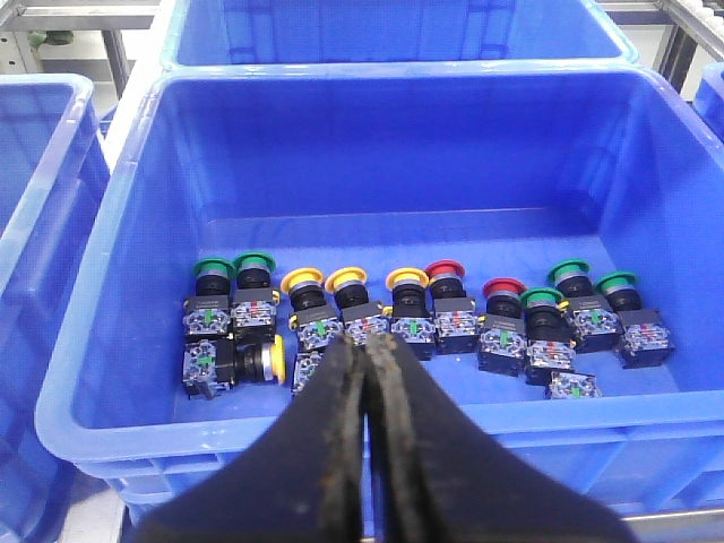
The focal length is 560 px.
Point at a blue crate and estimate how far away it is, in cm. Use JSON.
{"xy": [212, 31], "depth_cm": 63.7}
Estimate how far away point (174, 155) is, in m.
0.46
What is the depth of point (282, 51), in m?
0.74
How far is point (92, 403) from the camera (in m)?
0.28
